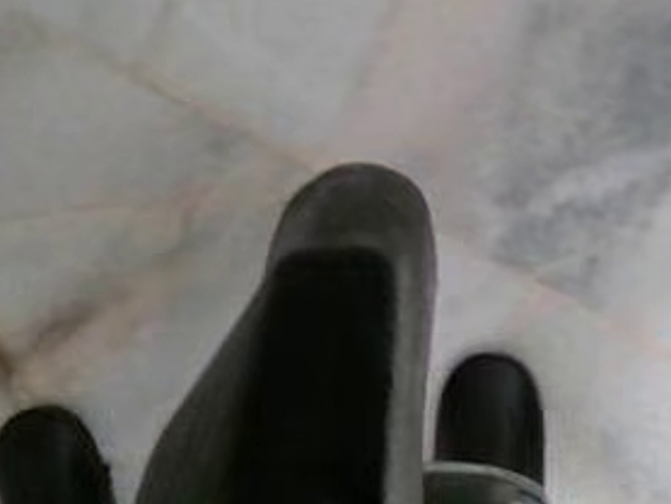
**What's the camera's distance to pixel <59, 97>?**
I'd estimate 69.7 cm.

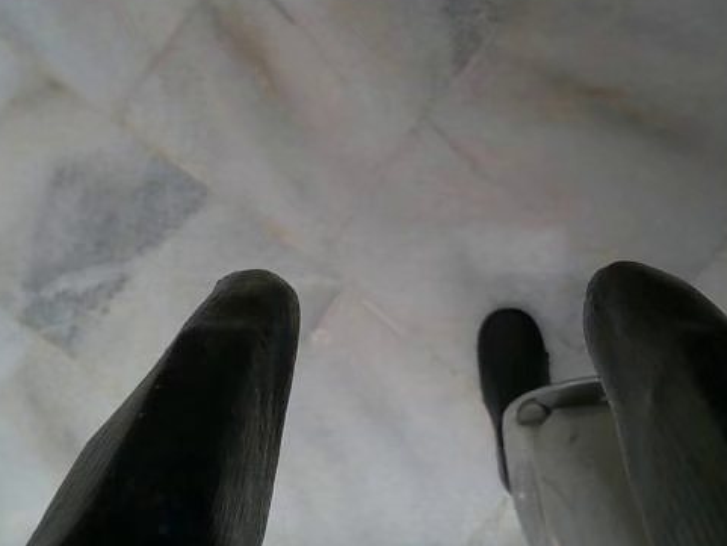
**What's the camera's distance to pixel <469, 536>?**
I'd estimate 64.1 cm.

